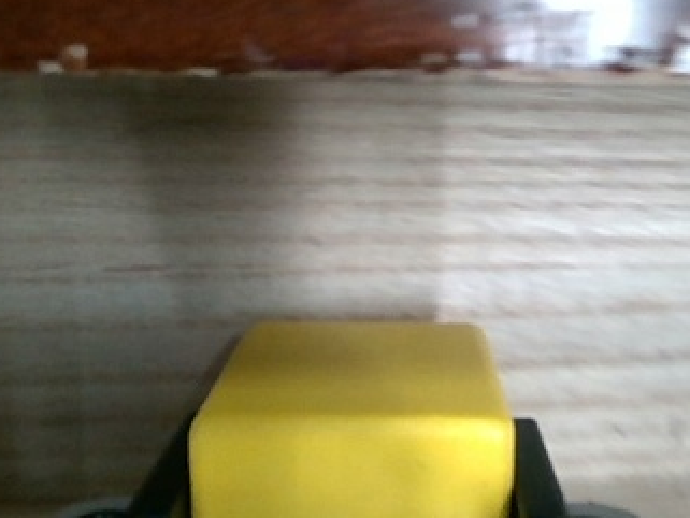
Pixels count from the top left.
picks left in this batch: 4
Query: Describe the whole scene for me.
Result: A yellow block with rounded edges sits at the bottom of the view, with dark gripper parts showing on either side of it. Behind it is a pale surface with a wood-like grain, partly in shadow. A glossy reddish-brown strip with chipped edges runs across the top.
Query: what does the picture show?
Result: A close-up of a yellow block between dark gripper parts, over a pale wood-grained surface with a reddish-brown strip at the top.
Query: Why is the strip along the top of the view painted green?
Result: It isn't green, it's reddish-brown.
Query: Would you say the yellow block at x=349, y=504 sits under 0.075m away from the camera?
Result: no
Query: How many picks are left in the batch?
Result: 4 picks
